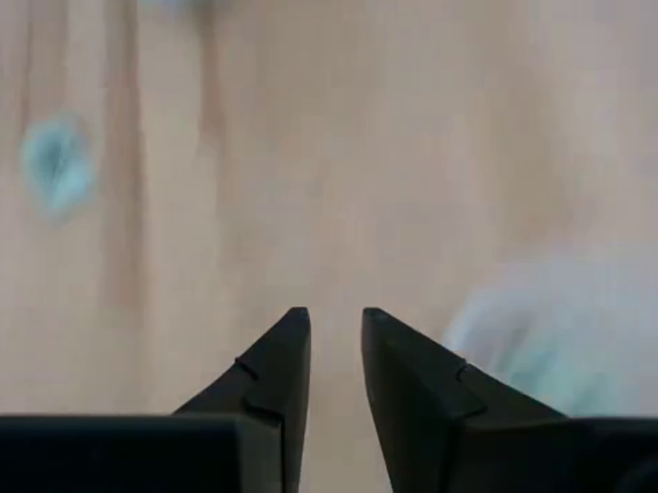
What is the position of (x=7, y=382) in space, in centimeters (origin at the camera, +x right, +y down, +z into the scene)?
(-17.0, 7.2, 21.9)

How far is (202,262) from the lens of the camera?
0.238m

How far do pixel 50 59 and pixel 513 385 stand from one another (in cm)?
33.1

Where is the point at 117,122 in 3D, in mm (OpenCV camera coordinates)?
(-128, -75, 260)

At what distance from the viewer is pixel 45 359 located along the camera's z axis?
8.77 inches

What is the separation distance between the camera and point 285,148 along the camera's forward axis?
0.838 ft

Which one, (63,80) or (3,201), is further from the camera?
(63,80)

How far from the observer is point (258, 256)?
0.783ft

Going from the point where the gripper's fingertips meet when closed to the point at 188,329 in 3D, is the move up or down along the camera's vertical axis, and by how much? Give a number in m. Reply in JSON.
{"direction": "down", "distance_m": 0.024}

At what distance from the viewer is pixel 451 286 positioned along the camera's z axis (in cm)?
23.5

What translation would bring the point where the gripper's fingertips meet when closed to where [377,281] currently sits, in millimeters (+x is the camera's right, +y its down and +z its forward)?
(24, -2, 126)

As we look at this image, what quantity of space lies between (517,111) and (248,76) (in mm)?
157

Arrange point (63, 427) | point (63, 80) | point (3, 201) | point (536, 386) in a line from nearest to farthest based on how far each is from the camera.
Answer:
point (63, 427), point (536, 386), point (3, 201), point (63, 80)

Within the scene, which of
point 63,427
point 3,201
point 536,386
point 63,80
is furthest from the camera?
point 63,80

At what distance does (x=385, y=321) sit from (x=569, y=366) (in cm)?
16.7

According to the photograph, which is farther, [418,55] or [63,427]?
[418,55]

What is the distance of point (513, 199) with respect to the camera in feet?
0.812

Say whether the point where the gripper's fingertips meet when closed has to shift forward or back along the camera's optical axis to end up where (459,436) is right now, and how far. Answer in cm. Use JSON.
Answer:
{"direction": "back", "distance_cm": 5.1}

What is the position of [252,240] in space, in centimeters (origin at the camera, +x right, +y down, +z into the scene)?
(-4.2, -0.3, 24.1)

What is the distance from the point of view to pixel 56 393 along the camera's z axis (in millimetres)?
218

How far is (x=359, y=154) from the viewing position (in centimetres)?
25.5

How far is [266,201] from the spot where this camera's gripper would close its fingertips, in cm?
14.9

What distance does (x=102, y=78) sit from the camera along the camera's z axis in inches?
10.54

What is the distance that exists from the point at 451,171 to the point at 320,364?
12.6 cm

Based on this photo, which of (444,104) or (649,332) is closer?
(649,332)

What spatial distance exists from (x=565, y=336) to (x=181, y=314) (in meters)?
0.194

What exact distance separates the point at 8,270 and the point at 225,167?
5.34 inches
